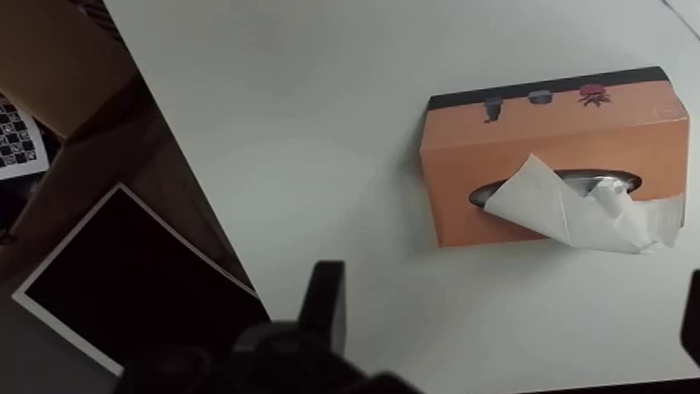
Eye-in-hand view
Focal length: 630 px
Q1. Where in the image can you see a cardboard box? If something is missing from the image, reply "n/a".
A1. (15, 15)

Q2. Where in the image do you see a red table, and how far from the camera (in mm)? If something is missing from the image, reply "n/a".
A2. n/a

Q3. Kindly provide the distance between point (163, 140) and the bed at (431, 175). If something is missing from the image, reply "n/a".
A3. n/a

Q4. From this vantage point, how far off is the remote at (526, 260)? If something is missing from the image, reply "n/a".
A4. n/a

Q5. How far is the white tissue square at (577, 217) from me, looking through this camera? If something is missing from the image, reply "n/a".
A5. Roughly 513 millimetres

